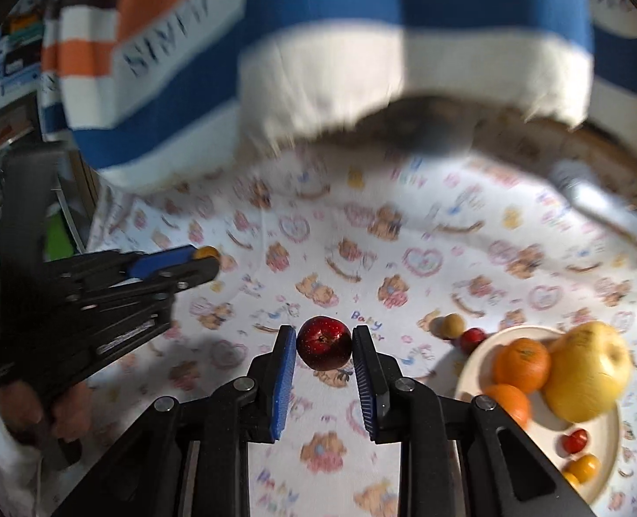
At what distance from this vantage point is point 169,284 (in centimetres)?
13.6

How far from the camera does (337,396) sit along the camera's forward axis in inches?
7.33

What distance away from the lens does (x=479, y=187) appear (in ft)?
0.57

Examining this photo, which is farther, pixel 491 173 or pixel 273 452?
pixel 491 173

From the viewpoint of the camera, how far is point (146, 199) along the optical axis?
35.8cm

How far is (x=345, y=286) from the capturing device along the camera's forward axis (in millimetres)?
274

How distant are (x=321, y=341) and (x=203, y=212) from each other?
0.27 metres

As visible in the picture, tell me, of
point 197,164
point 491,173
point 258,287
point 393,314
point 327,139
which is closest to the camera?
point 491,173

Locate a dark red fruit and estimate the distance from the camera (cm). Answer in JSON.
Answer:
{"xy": [325, 344], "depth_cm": 11.9}

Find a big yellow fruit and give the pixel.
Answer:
(589, 373)

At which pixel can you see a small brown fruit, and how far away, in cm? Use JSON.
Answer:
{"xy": [452, 325], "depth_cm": 21.7}

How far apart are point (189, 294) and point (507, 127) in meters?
0.41

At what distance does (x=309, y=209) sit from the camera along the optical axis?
0.25 meters

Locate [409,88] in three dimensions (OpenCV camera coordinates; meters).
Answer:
(0.055, -0.106, 0.135)

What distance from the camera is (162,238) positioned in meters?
0.36

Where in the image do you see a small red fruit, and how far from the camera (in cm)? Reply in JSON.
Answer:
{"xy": [473, 339], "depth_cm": 20.2}

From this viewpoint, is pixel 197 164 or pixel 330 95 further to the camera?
pixel 197 164

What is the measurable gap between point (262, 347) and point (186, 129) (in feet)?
0.66

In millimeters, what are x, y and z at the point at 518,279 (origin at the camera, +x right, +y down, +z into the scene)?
(179, 18, 193)

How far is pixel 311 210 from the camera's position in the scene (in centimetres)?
25.3

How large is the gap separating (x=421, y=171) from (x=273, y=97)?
0.13 metres
